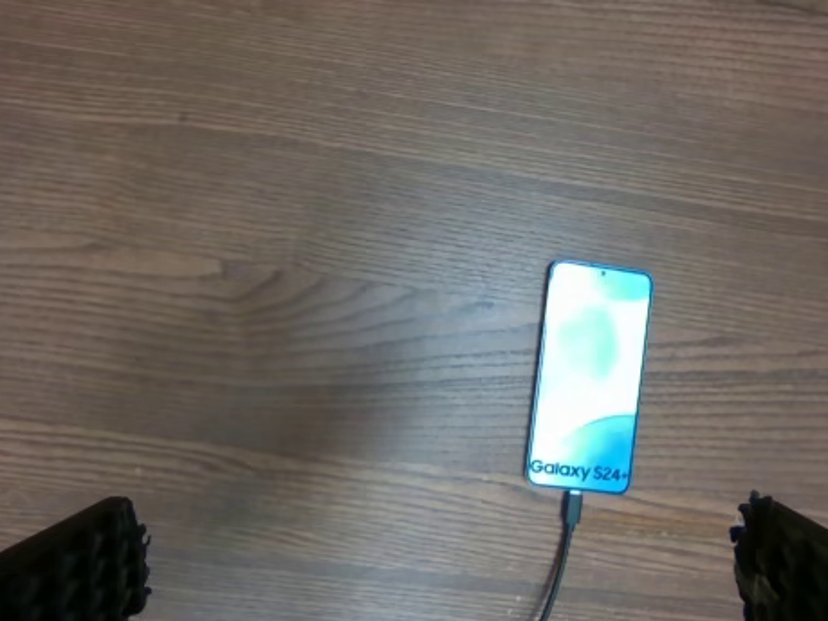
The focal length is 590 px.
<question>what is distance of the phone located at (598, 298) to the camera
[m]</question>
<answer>Approximately 0.412 m.</answer>
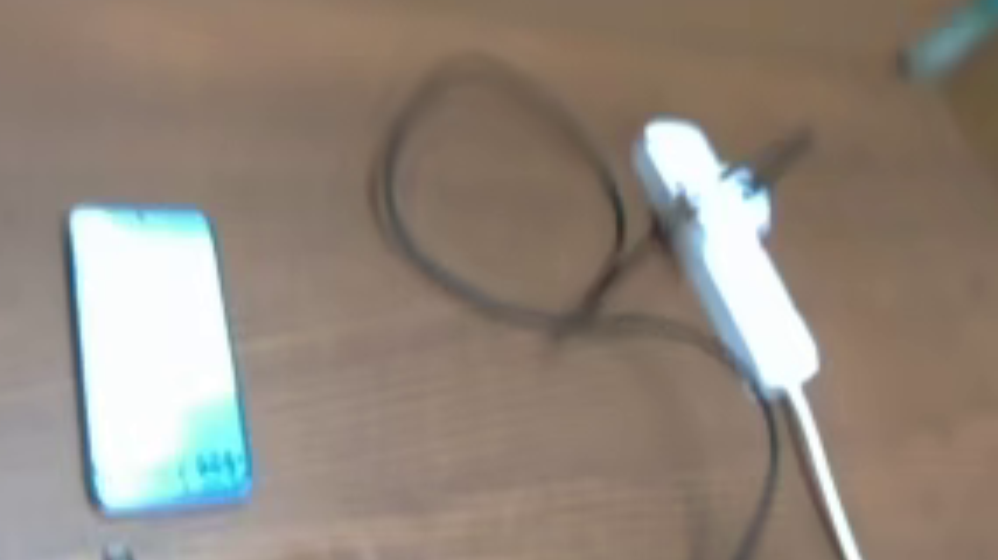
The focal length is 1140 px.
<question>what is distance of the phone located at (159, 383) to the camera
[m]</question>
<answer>Approximately 0.556 m.</answer>
